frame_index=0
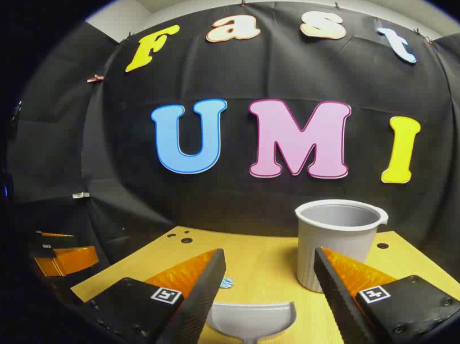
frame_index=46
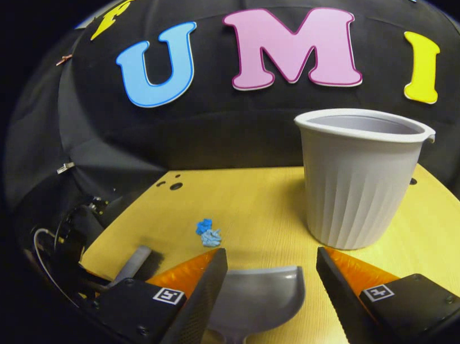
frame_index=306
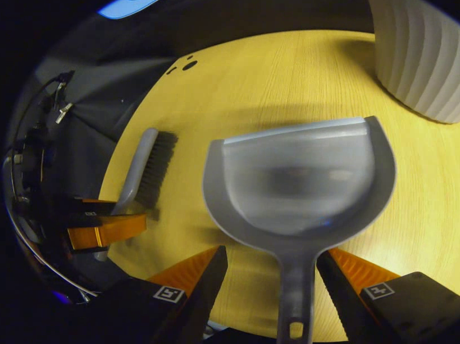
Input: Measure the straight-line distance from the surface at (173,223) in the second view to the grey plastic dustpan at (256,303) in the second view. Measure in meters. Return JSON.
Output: {"estimate_m": 0.319}
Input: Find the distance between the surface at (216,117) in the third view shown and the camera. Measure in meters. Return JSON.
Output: {"estimate_m": 0.305}
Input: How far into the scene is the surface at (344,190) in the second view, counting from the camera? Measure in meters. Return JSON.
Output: {"estimate_m": 0.194}
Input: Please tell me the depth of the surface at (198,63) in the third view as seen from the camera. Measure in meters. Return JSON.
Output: {"estimate_m": 0.462}
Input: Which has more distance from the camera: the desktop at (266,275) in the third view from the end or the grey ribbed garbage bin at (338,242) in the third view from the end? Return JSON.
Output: {"estimate": "desktop"}
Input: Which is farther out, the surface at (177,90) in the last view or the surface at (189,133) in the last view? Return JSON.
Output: {"estimate": "surface at (177,90) in the last view"}
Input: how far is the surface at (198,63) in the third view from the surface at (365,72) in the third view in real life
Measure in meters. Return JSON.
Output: {"estimate_m": 0.464}
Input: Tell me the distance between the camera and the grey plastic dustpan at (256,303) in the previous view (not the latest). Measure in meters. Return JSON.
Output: {"estimate_m": 0.199}
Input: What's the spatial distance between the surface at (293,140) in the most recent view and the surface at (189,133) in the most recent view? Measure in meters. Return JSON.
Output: {"estimate_m": 0.202}
